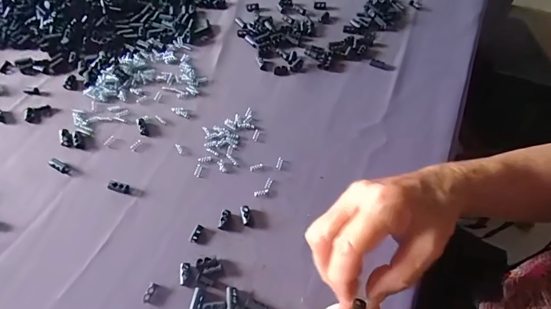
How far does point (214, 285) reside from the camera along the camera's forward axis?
0.303m

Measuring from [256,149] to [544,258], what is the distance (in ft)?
0.931

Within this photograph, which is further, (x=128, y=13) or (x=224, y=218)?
(x=128, y=13)

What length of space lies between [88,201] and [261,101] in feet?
0.687

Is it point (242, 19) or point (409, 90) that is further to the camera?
point (242, 19)

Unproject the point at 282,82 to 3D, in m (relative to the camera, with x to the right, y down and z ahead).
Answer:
(0.009, -0.088, 0.437)

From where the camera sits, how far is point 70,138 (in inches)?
14.57

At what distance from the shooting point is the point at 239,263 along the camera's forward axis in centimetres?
31.3

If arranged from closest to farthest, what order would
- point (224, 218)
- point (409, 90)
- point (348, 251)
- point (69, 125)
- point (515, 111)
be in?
point (348, 251), point (224, 218), point (69, 125), point (409, 90), point (515, 111)

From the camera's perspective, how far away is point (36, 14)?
1.472 ft

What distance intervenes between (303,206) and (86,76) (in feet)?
0.963

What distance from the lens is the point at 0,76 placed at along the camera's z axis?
412 mm

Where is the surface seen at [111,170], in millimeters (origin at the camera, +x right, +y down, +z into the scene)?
(-165, 16, 356)

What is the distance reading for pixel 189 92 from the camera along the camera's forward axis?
418 millimetres

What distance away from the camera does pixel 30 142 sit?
0.367 m

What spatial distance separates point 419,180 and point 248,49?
29.7 centimetres

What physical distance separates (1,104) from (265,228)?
32.4cm

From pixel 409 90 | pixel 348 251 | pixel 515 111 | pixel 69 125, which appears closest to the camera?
pixel 348 251

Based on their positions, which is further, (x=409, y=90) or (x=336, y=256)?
(x=409, y=90)

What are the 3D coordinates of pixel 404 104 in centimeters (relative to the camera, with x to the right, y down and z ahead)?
(15.5, -6.0, 43.0)

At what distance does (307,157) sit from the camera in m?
0.381

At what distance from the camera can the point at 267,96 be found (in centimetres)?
41.9

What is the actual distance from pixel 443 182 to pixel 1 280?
0.361 meters
